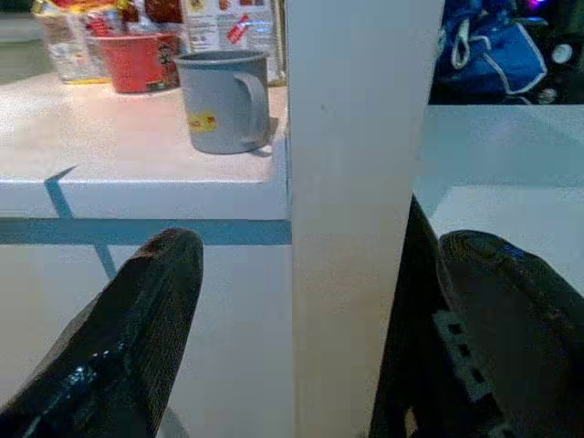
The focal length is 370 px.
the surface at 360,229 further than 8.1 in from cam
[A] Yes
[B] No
[A] Yes
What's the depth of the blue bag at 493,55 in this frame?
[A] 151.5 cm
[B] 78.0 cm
[B] 78.0 cm
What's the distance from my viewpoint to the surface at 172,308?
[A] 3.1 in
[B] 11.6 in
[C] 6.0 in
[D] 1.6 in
[A] 3.1 in
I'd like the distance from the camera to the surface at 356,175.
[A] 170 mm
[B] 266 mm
[B] 266 mm
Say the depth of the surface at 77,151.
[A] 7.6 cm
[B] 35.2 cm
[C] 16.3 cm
[B] 35.2 cm
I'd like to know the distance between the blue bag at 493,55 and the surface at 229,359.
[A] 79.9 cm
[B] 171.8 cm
[A] 79.9 cm
